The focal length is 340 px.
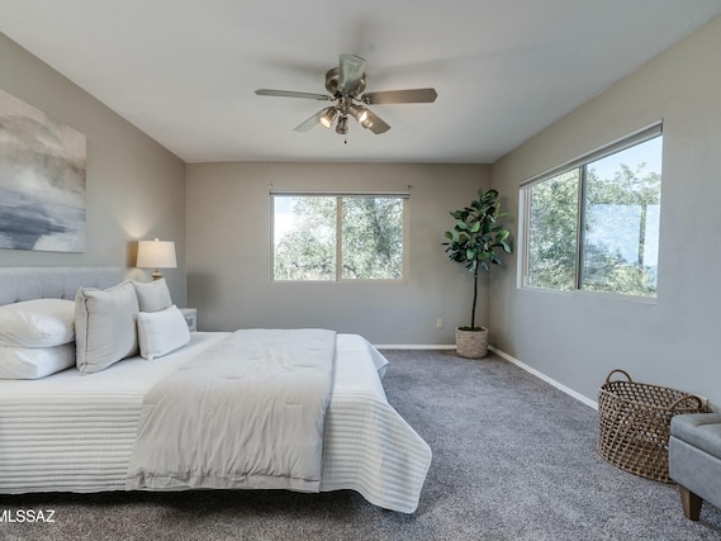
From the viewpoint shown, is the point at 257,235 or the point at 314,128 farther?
the point at 257,235

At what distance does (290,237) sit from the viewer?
4.57 meters

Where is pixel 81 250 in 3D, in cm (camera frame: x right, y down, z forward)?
(-216, -16, 258)

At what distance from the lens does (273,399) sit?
1.52 metres

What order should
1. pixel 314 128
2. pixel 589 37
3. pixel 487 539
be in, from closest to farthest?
pixel 487 539
pixel 589 37
pixel 314 128

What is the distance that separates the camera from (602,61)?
7.48 feet

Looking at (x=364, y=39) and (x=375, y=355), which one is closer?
(x=364, y=39)

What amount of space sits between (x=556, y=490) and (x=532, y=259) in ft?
8.54

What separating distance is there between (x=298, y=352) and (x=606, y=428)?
1.86 meters

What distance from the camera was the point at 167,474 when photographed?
4.75 ft

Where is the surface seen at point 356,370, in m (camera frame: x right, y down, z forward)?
(-0.03, 0.56, 1.92)

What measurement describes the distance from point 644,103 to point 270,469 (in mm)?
3127

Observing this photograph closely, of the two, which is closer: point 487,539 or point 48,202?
point 487,539

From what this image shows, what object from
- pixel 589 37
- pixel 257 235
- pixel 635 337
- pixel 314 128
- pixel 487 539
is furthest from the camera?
pixel 257 235

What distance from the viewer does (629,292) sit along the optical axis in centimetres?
255

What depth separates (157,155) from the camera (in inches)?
146

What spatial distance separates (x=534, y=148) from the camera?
3644 mm

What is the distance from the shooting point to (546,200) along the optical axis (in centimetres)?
359

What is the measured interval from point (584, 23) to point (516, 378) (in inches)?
114

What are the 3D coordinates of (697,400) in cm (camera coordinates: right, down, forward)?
(179, 70, 190)

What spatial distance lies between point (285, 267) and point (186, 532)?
3.37 m

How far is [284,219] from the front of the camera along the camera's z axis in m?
4.56

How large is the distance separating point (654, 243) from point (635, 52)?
1.21 metres
